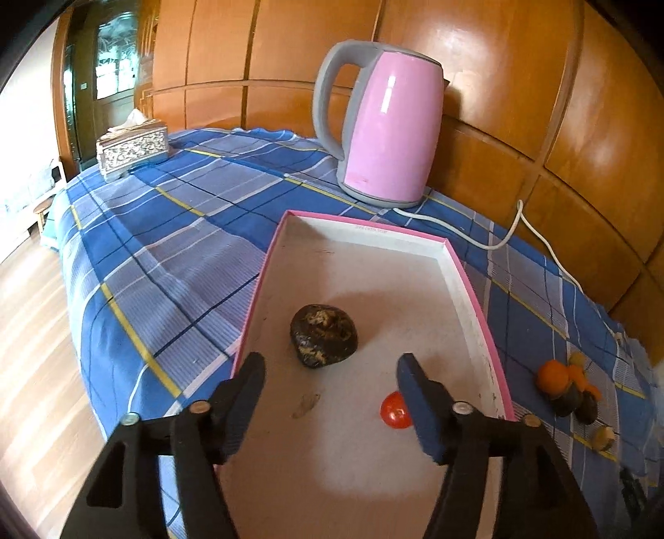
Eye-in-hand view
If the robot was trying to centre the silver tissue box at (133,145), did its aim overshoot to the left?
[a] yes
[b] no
b

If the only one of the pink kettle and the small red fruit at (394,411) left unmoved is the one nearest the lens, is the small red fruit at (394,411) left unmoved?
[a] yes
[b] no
a

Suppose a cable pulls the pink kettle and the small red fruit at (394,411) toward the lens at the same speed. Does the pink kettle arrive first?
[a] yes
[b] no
b

